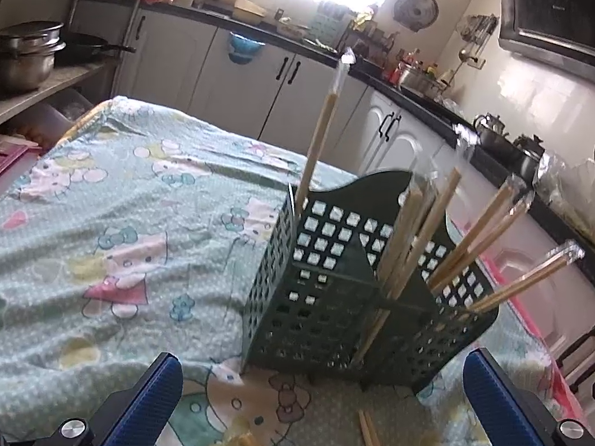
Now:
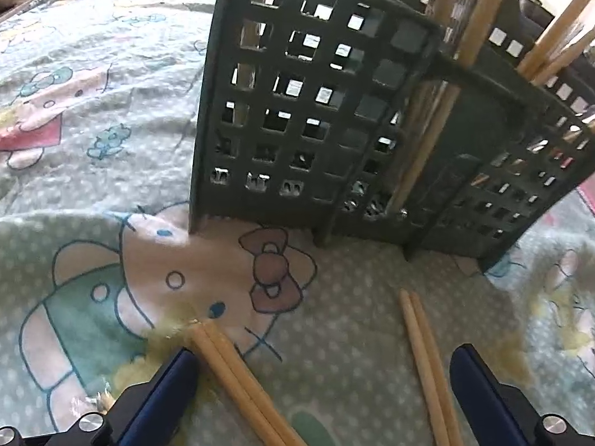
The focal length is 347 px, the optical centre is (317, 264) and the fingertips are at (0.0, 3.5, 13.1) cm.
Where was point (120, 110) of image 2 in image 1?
[183, 282]
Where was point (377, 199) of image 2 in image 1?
[347, 358]
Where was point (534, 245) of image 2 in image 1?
[456, 372]
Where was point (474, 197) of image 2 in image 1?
[403, 355]
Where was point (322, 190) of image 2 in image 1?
[316, 356]
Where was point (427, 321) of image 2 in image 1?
[373, 426]
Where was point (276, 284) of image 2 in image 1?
[290, 406]
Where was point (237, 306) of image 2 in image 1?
[270, 418]
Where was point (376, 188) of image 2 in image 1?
[347, 352]
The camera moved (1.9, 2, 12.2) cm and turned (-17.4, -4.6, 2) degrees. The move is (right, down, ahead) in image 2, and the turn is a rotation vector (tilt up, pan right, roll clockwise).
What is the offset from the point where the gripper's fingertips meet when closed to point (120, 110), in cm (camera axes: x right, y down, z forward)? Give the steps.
Match in image 1: (183, 282)
Lens distortion: too large to triangulate
Depth by eye ≈ 15.9 cm
Right of the camera ≈ -11.2 cm
Down from the camera ≈ -8.7 cm
From the fingertips = (right, down, depth) - fingertips = (-11.2, -8.7, 15.9) - (0.0, 3.5, 13.1) = (-11.2, -12.2, 2.8) cm
Between the fingers? no
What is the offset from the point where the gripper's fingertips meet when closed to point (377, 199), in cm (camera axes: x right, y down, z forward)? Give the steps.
Match in image 1: (347, 358)
Lens distortion: too large to triangulate
Depth by eye ≈ 14.9 cm
Right of the camera = (x - centre x) * depth / focal length = (377 - 317) * 14.9 / 347 = 2.6 cm
Down from the camera = (y - centre y) * depth / focal length = (199 - 264) * 14.9 / 347 = -2.8 cm
From the fingertips = (right, down, depth) - fingertips = (2.6, -2.8, 14.9) - (0.0, 3.5, 13.1) = (2.6, -6.3, 1.8) cm
Between the fingers? no
